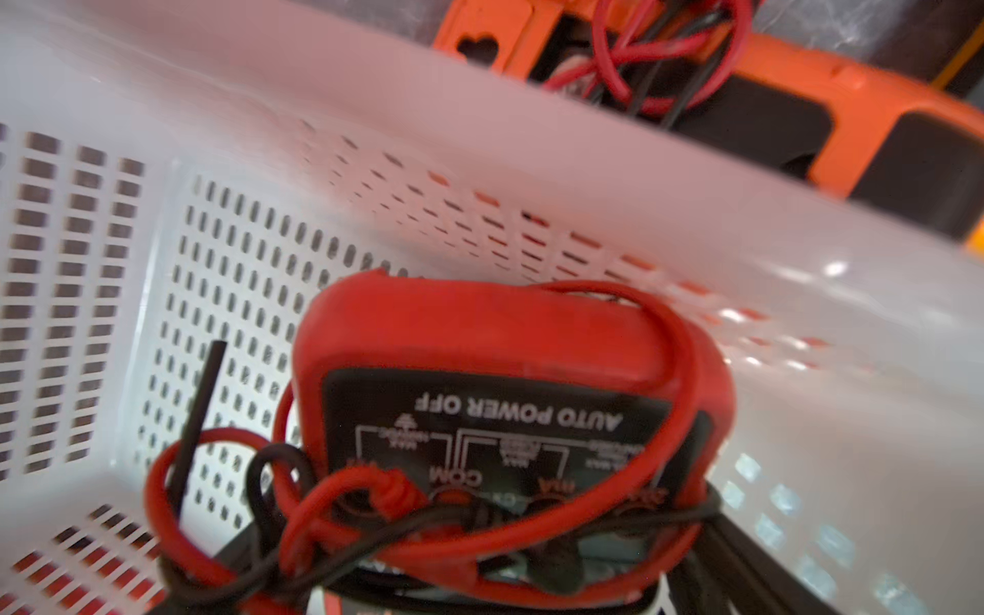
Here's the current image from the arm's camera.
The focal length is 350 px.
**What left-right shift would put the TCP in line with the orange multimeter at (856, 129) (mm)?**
90 millimeters right or so.

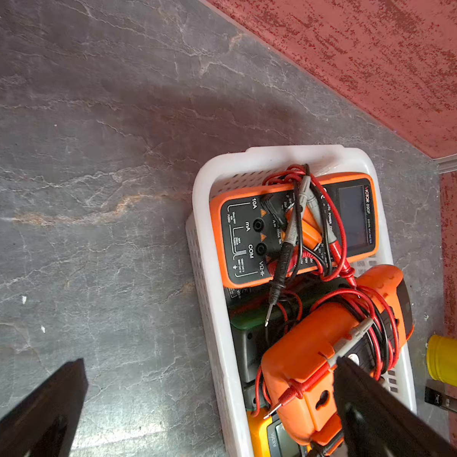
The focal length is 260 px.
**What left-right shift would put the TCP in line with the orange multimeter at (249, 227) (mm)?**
34 millimeters right or so.

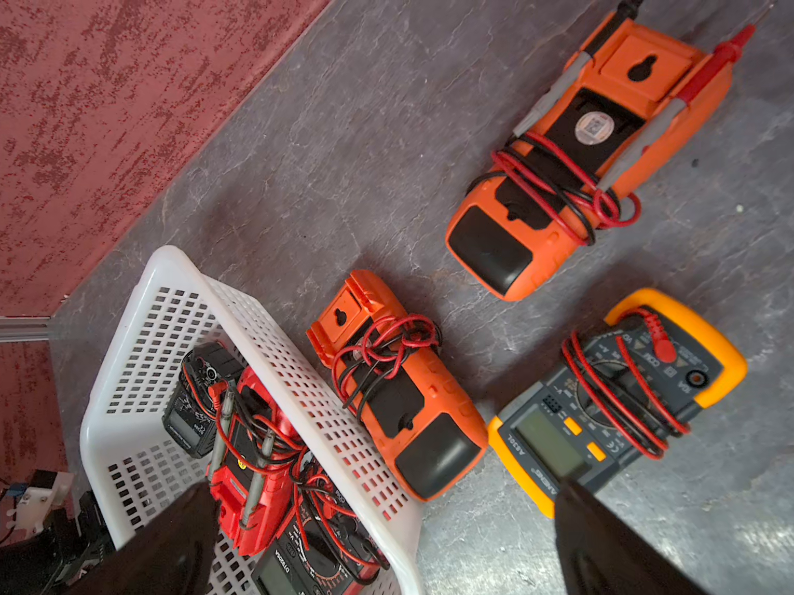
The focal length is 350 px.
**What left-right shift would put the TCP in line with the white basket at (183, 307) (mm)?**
208 millimeters left or so.

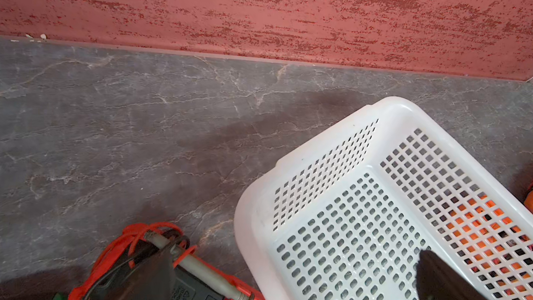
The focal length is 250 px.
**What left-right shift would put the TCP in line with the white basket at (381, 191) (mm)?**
128 millimeters right or so.

